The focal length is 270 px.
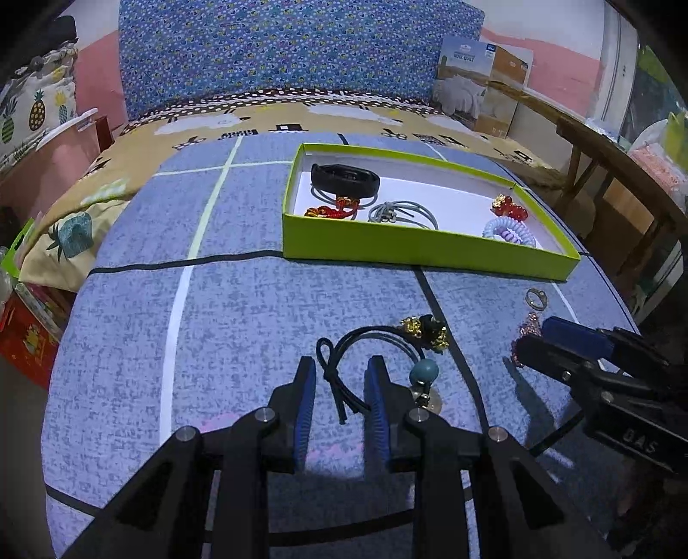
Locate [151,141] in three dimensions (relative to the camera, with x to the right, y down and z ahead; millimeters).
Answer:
(-555, -453, 528)

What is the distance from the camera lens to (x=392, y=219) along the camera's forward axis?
8.33 inches

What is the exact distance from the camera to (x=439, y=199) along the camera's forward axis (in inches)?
10.10

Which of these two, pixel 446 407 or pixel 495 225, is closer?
pixel 446 407

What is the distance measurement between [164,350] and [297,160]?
0.196 meters

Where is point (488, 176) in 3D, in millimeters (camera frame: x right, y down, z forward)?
(186, -150, 270)

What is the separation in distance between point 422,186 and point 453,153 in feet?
0.663

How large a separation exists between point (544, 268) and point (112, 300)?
342 mm

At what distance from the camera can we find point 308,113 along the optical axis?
735mm

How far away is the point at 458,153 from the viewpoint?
1.294 ft

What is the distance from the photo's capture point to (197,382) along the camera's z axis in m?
0.111

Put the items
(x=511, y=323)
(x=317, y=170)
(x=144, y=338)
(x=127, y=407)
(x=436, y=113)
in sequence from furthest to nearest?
(x=436, y=113) > (x=317, y=170) > (x=511, y=323) > (x=144, y=338) > (x=127, y=407)

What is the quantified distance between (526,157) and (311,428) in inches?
51.29

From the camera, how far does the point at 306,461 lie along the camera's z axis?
0.097 m

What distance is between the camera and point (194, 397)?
106mm

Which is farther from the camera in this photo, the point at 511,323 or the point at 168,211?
the point at 168,211

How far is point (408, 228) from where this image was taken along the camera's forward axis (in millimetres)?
154
